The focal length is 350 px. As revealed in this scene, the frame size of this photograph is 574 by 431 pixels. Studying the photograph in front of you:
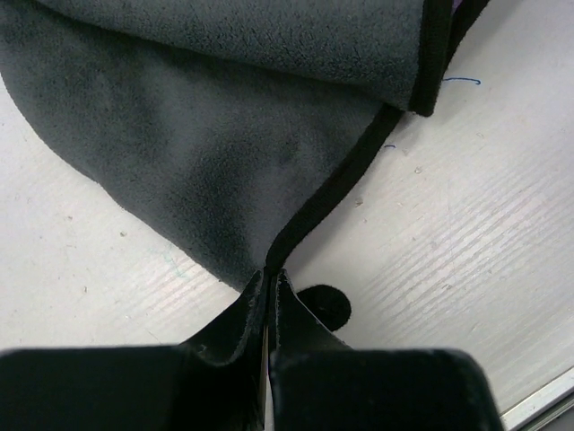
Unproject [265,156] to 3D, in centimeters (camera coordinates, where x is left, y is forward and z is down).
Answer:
(1.2, 16.0, -2.8)

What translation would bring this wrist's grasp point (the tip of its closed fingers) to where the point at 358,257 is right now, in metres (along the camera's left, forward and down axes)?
(-0.040, 0.020, -0.006)

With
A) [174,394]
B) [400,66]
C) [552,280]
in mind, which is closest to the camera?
[174,394]

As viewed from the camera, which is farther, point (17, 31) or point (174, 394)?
point (17, 31)

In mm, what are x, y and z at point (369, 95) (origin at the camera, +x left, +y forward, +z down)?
(-34, 156, -55)

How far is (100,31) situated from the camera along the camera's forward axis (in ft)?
0.574

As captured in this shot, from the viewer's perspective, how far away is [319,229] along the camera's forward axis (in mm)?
172

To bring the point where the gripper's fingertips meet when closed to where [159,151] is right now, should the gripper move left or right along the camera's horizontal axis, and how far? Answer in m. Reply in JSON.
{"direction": "left", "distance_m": 0.055}

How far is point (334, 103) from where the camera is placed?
163mm

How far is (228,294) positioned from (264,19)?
12.5cm

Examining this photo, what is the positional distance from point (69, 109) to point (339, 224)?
0.145 m

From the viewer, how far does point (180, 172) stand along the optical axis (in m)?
0.160

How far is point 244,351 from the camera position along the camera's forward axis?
7.1cm

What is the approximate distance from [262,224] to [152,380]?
0.411 feet

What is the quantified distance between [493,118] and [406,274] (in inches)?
3.35

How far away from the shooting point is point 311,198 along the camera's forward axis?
0.510ft

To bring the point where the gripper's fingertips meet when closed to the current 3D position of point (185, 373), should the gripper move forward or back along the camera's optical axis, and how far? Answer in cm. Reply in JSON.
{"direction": "back", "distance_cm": 11.4}

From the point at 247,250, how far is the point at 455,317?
10.0 cm

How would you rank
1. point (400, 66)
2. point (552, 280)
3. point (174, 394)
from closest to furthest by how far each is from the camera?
point (174, 394), point (400, 66), point (552, 280)

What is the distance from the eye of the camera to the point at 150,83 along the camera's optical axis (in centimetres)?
17.3

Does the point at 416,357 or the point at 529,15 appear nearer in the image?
the point at 416,357

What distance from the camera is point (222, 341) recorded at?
0.078m

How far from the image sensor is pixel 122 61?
0.174 meters

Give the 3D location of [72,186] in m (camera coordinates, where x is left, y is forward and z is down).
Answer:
(0.123, 0.192, -0.018)

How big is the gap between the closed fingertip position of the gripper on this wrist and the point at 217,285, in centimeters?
4.2

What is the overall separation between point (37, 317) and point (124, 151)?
106 mm

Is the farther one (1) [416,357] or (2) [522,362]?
(2) [522,362]
